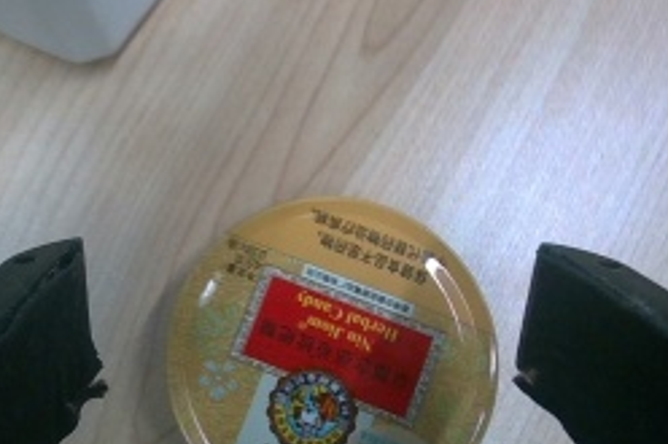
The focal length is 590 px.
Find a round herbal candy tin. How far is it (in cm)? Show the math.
Location: (332, 364)
Edges: (168, 365), (494, 365)
Span in the image = 494 - 168 = 326 px
True span ~ 6.7 cm
Distance from the camera = focal length * true span / span in the image = 590 * 6.7 / 326 = 12.1 cm
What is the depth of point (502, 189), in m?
0.149
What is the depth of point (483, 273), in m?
0.147
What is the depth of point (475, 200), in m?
0.149
